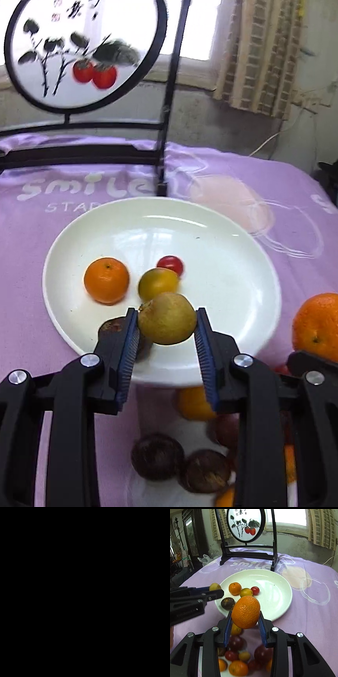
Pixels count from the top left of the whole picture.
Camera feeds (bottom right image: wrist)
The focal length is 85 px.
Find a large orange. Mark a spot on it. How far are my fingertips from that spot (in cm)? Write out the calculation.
Where the fingertips would meet: pixel (246, 614), depth ~ 12.9 cm
Large orange: pixel (246, 612), depth ~ 9.5 cm
Ahead = object depth - fingertip depth = 9.5 - 12.9 = -3.4 cm
Right of the fingertips ~ -0.1 cm
Down from the fingertips ~ -1.3 cm
Straight-line distance = sqrt(ahead**2 + right**2 + down**2) = sqrt((-3.4)**2 + (-0.1)**2 + (-1.3)**2) = 3.6 cm
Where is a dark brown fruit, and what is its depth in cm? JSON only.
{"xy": [227, 603], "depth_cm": 24.6}
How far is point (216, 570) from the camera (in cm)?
48.1
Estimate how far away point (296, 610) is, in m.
0.224
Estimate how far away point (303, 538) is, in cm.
65.1
